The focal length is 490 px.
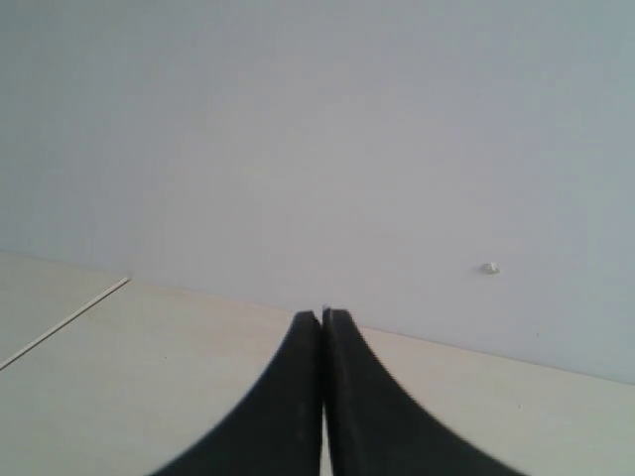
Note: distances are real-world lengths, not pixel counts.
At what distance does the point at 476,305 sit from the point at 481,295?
0.060 feet

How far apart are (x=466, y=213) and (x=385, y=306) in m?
0.181

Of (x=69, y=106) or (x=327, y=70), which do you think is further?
(x=69, y=106)

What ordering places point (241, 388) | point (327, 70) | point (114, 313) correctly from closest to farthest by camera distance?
point (241, 388), point (327, 70), point (114, 313)

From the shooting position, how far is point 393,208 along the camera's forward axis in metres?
0.667

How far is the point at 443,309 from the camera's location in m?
0.702

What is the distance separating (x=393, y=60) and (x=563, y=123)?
0.217m

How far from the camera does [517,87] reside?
0.589m

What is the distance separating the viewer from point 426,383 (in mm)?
612

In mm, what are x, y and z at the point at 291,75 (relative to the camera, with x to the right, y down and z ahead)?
(-32, -182, 634)

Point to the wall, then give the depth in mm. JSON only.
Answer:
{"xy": [297, 119], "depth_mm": 652}

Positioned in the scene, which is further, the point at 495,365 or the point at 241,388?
the point at 495,365

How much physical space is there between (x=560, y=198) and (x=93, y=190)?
65.7 cm

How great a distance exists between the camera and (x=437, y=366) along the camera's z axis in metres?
0.657

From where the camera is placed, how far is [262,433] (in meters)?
0.068

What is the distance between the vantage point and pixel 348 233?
2.265ft

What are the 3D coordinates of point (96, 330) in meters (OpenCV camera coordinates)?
(-0.278, 0.146, 0.625)

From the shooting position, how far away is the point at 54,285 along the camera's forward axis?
730mm
